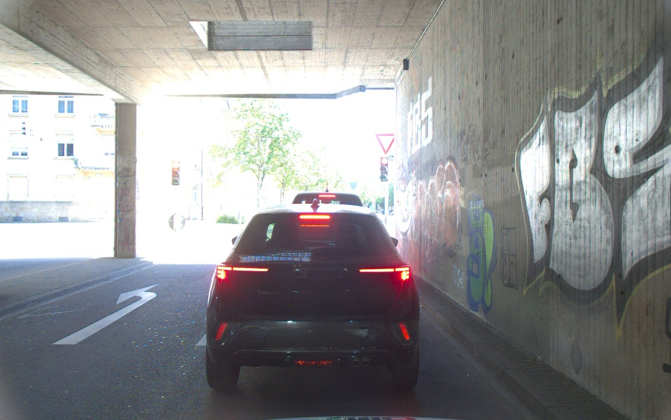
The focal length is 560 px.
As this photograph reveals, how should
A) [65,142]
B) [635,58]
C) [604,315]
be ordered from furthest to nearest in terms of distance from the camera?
[65,142]
[604,315]
[635,58]

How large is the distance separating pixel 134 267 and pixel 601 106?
11.5 metres

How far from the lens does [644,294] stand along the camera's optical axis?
385 cm

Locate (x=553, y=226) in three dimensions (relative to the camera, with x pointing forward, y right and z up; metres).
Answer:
(5.37, 2.02, -0.18)

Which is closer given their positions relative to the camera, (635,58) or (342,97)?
(635,58)

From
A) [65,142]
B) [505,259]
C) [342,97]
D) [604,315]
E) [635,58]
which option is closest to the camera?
[635,58]

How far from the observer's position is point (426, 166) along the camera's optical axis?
11.5 metres

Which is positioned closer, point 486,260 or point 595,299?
point 595,299

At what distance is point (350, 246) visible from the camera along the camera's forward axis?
451cm

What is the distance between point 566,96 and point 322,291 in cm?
279

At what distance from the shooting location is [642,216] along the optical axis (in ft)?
12.8

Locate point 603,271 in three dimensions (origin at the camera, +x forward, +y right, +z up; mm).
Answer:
(4404, 2051, -485)

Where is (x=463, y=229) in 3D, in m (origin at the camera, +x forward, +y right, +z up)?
(8.67, 1.88, -0.33)

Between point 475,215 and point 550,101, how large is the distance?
2.73 meters

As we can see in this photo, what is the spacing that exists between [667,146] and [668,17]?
78 centimetres

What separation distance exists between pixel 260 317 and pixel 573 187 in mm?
2909

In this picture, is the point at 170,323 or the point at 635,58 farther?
the point at 170,323

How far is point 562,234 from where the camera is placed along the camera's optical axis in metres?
5.10

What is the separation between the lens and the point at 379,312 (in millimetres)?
4241

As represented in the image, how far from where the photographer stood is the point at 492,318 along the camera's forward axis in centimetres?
719

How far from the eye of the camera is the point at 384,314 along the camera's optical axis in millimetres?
4240

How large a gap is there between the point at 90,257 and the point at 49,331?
33.3ft

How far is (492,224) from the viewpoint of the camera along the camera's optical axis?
7.22m
